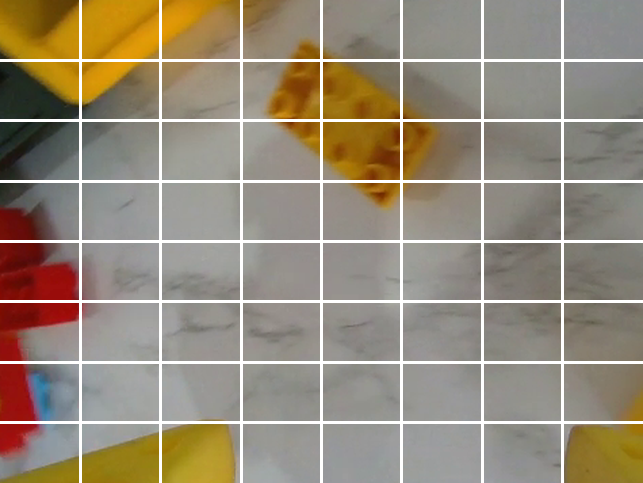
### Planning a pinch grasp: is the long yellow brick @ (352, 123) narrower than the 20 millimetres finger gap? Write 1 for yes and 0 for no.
0

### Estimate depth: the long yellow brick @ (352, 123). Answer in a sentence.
The z-distance from the camera to the long yellow brick @ (352, 123) is 180 millimetres.

